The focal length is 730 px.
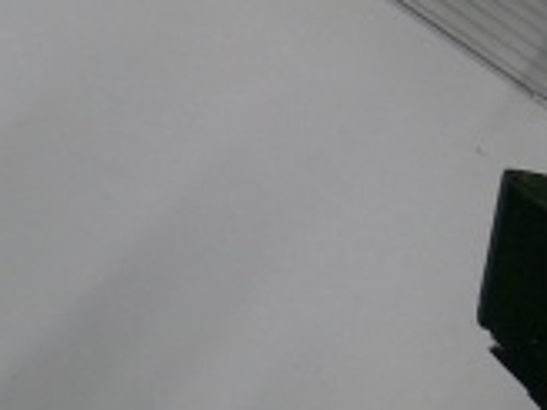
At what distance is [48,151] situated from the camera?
0.831 ft

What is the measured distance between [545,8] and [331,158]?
149 millimetres

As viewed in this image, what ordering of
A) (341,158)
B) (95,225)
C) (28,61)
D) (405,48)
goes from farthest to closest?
(405,48)
(341,158)
(28,61)
(95,225)

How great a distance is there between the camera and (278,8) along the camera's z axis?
31.8 cm

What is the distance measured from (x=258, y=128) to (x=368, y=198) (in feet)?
0.165

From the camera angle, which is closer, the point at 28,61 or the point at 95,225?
the point at 95,225

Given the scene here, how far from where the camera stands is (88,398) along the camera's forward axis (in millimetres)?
220

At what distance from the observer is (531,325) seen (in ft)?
0.316

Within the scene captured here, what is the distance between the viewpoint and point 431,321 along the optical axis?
27.1 cm

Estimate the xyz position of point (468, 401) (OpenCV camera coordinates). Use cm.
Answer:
(6.6, 6.8, 26.1)

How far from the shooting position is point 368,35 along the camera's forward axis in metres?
0.326

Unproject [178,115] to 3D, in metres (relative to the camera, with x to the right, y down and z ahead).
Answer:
(-0.037, -0.035, 0.277)

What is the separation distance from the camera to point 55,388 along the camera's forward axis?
0.218 m

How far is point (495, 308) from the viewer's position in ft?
0.337

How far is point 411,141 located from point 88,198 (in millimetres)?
135

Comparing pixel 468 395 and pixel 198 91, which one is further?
pixel 198 91

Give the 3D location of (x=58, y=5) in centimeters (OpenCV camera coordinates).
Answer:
(-8.7, -8.1, 28.4)

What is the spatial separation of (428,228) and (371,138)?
0.139 ft

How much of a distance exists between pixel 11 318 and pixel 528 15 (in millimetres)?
273

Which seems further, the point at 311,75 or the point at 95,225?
the point at 311,75

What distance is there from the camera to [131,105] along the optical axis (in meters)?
0.273

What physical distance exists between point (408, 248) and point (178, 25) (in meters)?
0.128

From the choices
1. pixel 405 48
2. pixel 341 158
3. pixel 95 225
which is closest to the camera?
pixel 95 225
